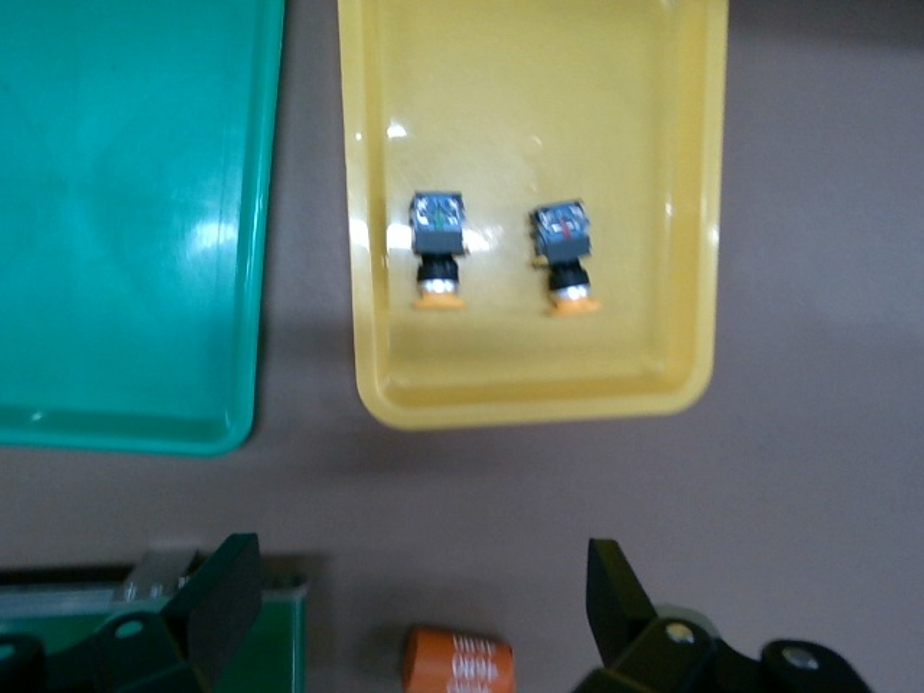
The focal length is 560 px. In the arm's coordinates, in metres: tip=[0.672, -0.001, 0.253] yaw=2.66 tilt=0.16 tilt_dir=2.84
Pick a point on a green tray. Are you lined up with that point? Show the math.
Green tray: pixel (139, 101)
Where the gripper would land: (396, 406)
Offset right in the image ≈ -0.163 m
Offset up in the image ≈ 0.206 m
Image right, in the arm's axes = (cos(yaw), sin(yaw)) = (cos(2.66), sin(2.66)) = (-0.886, 0.463)
Image up, in the arm's axes = (-sin(yaw), cos(yaw)) = (-0.463, -0.886)
Move = offset right · image right + offset up · image up = -0.163 · (-0.886, 0.463) + 0.206 · (-0.463, -0.886) = (0.049, -0.258) m
New position = tip + move = (0.672, -0.001) + (0.049, -0.258) = (0.721, -0.259) m
Length of the move = √(0.049² + (-0.258)²) = 0.263 m
Lined up (within 0.02 m)? 0.263 ≥ 0.02, so no
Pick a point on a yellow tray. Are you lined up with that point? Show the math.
Yellow tray: pixel (521, 104)
Where the gripper would land: (396, 406)
Offset right in the image ≈ 0.095 m
Offset up in the image ≈ 0.214 m
Image right, in the arm's axes = (cos(yaw), sin(yaw)) = (cos(2.66), sin(2.66)) = (-0.886, 0.463)
Image up, in the arm's axes = (-sin(yaw), cos(yaw)) = (-0.463, -0.886)
Move = offset right · image right + offset up · image up = 0.095 · (-0.886, 0.463) + 0.214 · (-0.463, -0.886) = (-0.183, -0.146) m
New position = tip + move = (0.672, -0.001) + (-0.183, -0.146) = (0.489, -0.147) m
Length of the move = √((-0.183)² + (-0.146)²) = 0.234 m
Lined up (within 0.02 m)? 0.234 ≥ 0.02, so no
